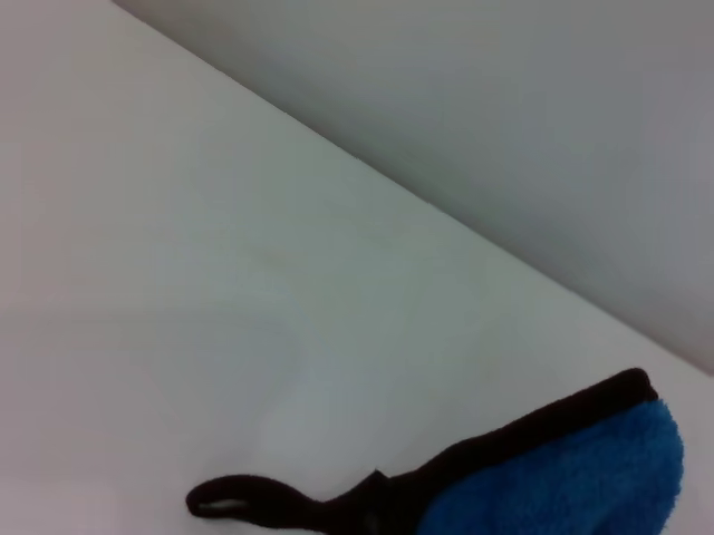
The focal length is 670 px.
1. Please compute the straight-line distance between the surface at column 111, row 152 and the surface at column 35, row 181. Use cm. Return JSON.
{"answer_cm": 3.2}
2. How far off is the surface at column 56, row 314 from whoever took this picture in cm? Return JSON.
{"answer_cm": 22.0}
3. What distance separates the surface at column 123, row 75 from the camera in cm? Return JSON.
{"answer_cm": 31.2}
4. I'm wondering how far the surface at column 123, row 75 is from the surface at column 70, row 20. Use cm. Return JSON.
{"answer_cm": 4.9}
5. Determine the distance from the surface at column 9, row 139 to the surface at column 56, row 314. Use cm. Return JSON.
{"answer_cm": 8.9}
